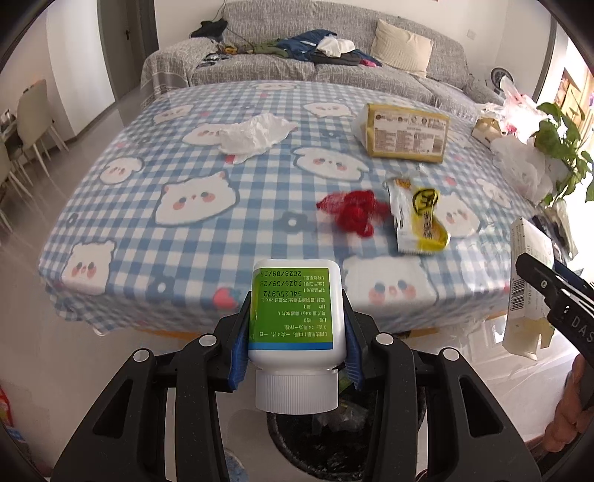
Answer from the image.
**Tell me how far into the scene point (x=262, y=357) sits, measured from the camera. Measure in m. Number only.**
0.078

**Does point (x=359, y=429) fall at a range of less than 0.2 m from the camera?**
no

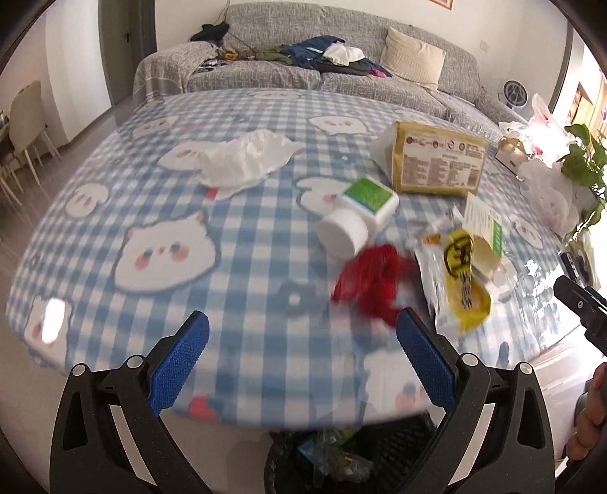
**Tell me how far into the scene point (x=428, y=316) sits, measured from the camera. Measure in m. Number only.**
0.163

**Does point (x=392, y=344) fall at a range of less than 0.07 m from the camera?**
no

